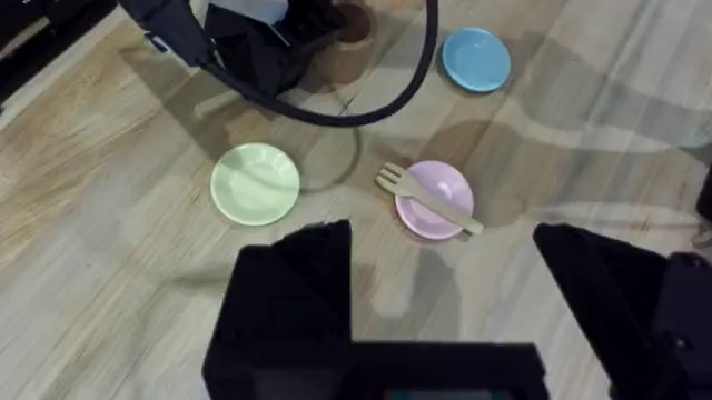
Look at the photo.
From the lens, the plate at (445, 188) is about 15.9 in away.
Relative to the camera, the surface at (89, 108) sits at a depth of 14.8 in.
In the real scene, the surface at (592, 253) and the surface at (649, 242) are separated by 14.7 in, point to point.
The range from the camera to the surface at (158, 62) is 15.7 in.
From the lens, the surface at (147, 71) is about 15.5 in away.
A string stretched from the surface at (107, 327) to the plate at (445, 188) would measure 12.8 in.
The real-world distance between the surface at (487, 235) and the surface at (158, 62) is approximately 14.5 in.
